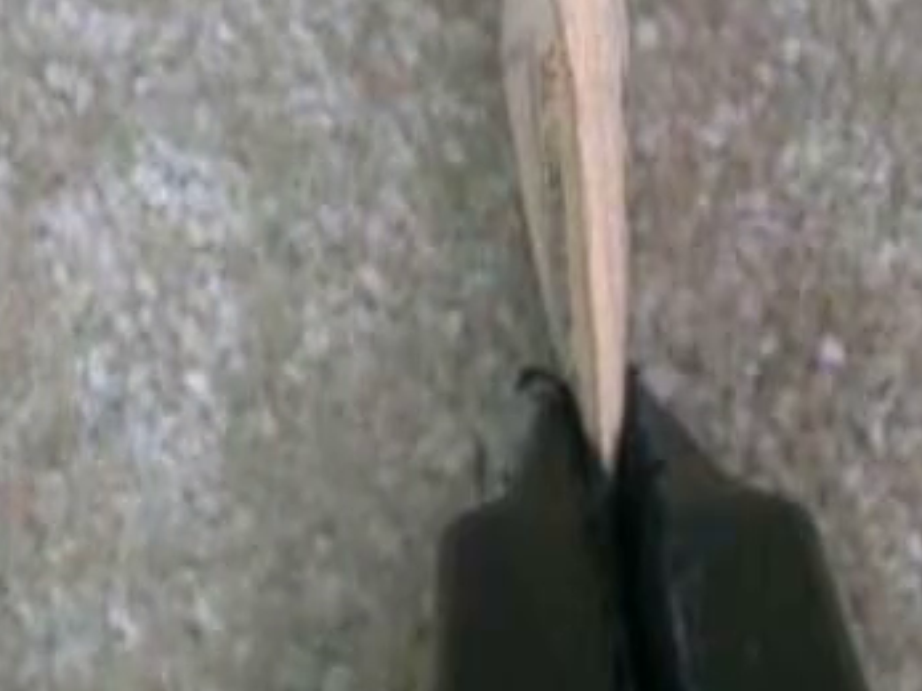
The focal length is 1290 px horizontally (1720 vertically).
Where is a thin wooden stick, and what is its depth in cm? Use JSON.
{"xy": [564, 30], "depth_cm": 12.1}
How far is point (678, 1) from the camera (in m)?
0.13
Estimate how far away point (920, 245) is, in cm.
12.2
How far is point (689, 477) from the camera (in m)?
0.11
